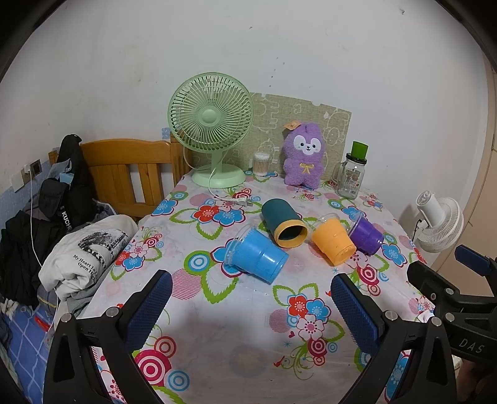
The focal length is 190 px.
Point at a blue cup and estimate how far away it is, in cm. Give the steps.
Pixel: (256, 254)
Edges: (232, 241), (280, 270)
Apparent size = √((280 - 232)² + (270 - 241)²) = 56 px
Actual size ≈ 8.3 cm
Depth = focal length · actual size / apparent size = 190 · 8.3 / 56 = 28.2 cm
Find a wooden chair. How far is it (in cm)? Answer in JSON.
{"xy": [124, 171], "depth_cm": 68.7}
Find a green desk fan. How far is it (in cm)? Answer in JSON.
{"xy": [211, 124], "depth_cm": 41.6}
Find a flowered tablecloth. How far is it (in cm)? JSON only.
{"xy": [235, 314], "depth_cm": 24.5}
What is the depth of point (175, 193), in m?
0.51
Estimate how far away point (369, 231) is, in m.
0.34
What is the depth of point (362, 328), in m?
0.07
